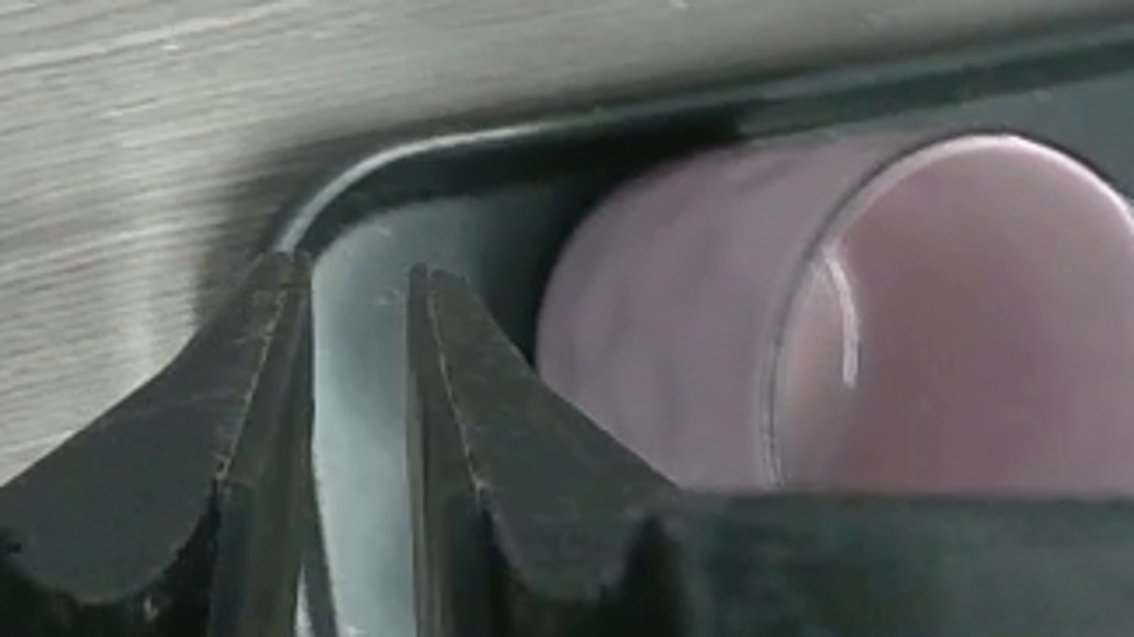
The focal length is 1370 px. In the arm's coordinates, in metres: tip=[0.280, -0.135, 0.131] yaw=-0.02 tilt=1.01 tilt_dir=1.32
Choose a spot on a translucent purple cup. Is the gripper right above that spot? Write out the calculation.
Translucent purple cup: at (855, 313)
Going straight down, the gripper lands at: (142, 268)
Error right in the picture ≈ 0.154 m
Error up in the picture ≈ -0.008 m
Picture right, in the arm's axes = (cos(yaw), sin(yaw)) = (cos(-0.02), sin(-0.02)) = (1.000, -0.020)
Picture up, in the arm's axes = (-sin(yaw), cos(yaw)) = (0.020, 1.000)
Move = error right × picture right + error up × picture up = 0.154 × (1.000, -0.020) + (-0.008) × (0.020, 1.000) = (0.154, -0.011) m
New position = tip + move = (0.280, -0.135) + (0.154, -0.011) = (0.434, -0.146) m
Length of the move = √(0.154² + (-0.011)²) = 0.154 m
Lined up (within 0.02 m)? 0.154 ≥ 0.02, so no
